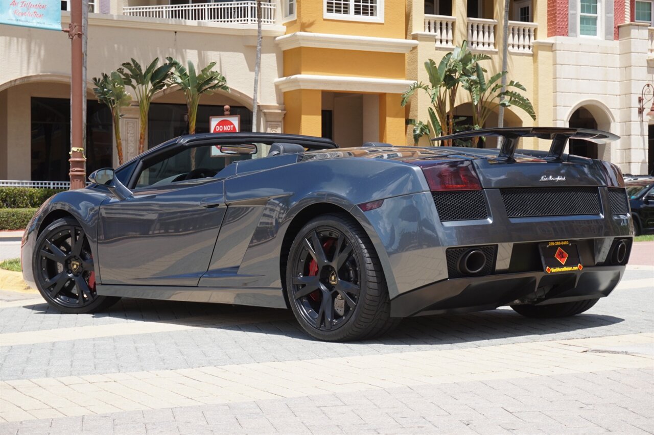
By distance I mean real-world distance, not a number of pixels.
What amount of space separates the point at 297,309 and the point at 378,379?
1.35 meters

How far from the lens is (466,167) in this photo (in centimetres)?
592

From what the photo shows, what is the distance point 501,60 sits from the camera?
31828mm

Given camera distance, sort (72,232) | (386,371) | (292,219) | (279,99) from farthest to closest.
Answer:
(279,99), (72,232), (292,219), (386,371)

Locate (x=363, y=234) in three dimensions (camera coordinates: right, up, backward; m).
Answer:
(0.22, -0.10, -6.01)

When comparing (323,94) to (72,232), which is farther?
(323,94)

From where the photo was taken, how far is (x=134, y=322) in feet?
25.0

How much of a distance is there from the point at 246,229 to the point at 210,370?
1.41 m

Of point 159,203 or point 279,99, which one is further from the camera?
point 279,99

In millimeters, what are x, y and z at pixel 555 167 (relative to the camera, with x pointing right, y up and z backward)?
(1460, 322, -6312)

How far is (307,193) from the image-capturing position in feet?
20.5

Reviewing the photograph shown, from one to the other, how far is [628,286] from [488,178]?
472 cm

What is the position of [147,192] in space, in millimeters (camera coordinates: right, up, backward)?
(-1374, 194, -7570)

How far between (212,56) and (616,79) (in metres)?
14.2

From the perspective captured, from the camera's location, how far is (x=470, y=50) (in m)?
31.2

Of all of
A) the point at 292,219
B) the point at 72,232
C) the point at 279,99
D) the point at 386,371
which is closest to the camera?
the point at 386,371

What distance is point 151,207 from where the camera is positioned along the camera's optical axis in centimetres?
737

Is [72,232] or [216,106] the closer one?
[72,232]

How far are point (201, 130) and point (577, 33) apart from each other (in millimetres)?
12844

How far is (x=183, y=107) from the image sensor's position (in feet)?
102

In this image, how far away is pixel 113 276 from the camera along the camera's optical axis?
7.64 meters

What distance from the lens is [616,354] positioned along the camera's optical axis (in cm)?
589

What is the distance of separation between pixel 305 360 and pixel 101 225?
2687 mm
